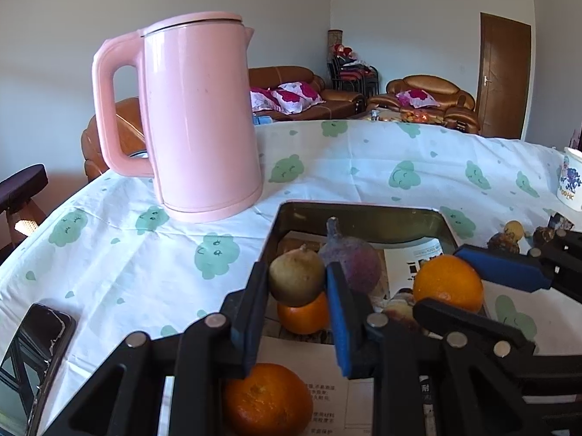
Prompt: To crop this photo so the round brownish-green fruit at pixel <295, 273> stays in but the tall pink electric kettle at pixel <189, 60> is cut off, which side should I trim from, right or left?
Response: Left

Prompt: Which way should a wrist camera swing, right or left, to re-center its view from the tall pink electric kettle at pixel <189, 60> to the round brownish-green fruit at pixel <295, 273>?
Response: Right

Prompt: For the sentence 'the round brownish-green fruit at pixel <295, 273> is ___ than the tall pink electric kettle at pixel <189, 60>', which word would give a wrong statement, smaller or bigger?
Response: Bigger

